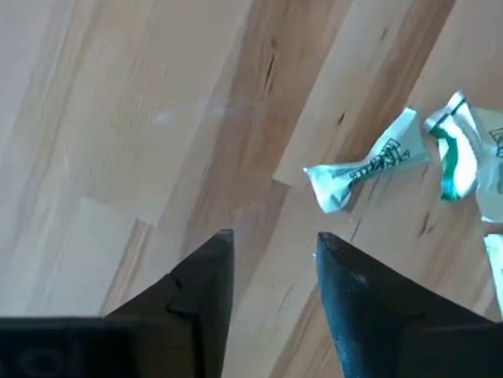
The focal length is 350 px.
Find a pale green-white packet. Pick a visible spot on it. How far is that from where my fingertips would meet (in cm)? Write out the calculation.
Where the fingertips would meet: at (280, 251), depth ≈ 11.0 cm
Pale green-white packet: at (398, 150), depth ≈ 16.0 cm
Ahead = object depth - fingertip depth = 16.0 - 11.0 = 5.0 cm
Right of the fingertips ≈ 5.9 cm
Down from the fingertips ≈ -3.7 cm
Total distance = sqrt(ahead^2 + right^2 + down^2) = sqrt(5.0^2 + 5.9^2 + (-3.7)^2) = 8.6 cm
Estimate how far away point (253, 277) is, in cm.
18.3
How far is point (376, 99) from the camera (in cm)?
16.8
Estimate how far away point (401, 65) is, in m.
0.166
